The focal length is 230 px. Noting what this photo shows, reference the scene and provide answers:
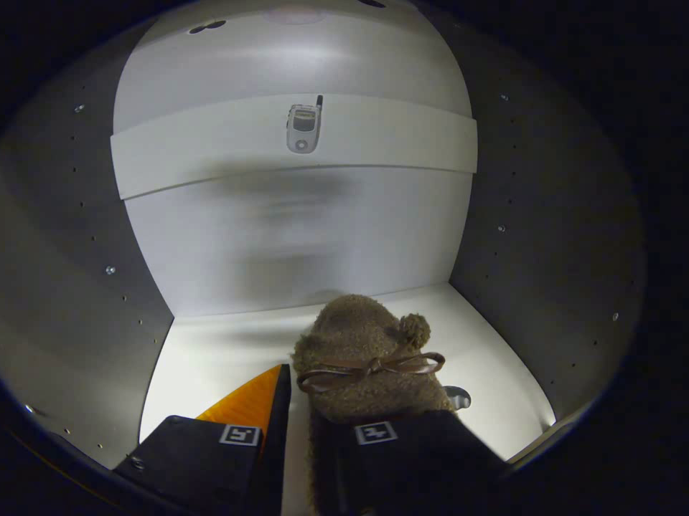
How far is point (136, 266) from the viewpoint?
0.489ft

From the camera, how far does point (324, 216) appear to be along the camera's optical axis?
0.190 meters

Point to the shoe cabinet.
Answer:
(59,287)

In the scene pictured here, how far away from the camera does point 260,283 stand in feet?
0.682

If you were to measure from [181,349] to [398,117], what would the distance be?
0.309 m

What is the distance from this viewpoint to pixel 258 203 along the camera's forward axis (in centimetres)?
16.8

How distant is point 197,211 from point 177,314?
5.39 inches

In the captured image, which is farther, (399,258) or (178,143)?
(399,258)

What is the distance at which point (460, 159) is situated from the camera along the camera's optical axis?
19.3cm

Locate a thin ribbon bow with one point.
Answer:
[372,367]

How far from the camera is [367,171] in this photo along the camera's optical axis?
0.179 m

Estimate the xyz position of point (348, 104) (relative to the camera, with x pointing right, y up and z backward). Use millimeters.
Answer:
(9, 136, -145)

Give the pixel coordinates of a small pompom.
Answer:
(415, 330)

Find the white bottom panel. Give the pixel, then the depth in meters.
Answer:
(217, 358), 0.167 meters

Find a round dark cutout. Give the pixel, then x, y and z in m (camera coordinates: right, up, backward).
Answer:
(458,396), at (0.093, -0.118, -0.134)

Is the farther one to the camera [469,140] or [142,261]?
[469,140]

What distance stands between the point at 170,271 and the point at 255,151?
14.4 centimetres

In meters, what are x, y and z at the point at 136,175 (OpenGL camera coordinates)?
(-0.160, 0.079, -0.119)

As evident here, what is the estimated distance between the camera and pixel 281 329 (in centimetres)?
20.9

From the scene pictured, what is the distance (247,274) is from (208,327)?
82mm

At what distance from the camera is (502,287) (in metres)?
0.195

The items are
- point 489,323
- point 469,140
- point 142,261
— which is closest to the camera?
point 142,261
